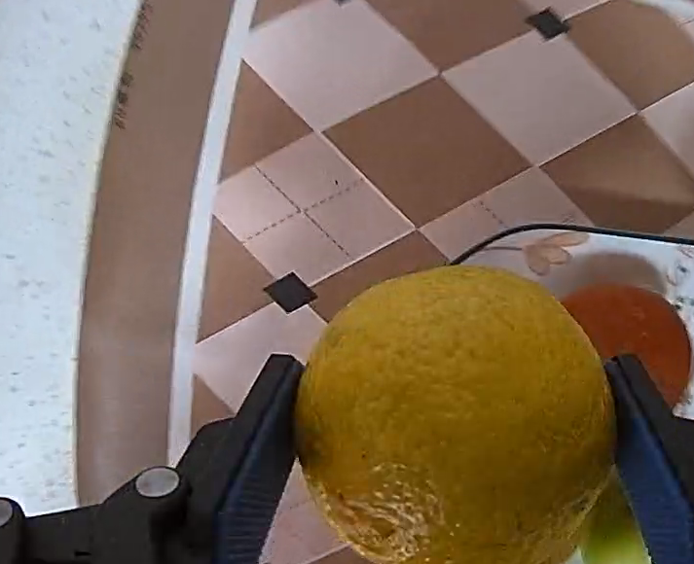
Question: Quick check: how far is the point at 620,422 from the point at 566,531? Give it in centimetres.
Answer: 2 centimetres.

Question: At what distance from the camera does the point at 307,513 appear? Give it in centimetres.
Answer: 23 centimetres.

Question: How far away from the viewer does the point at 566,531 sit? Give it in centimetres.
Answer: 9 centimetres.

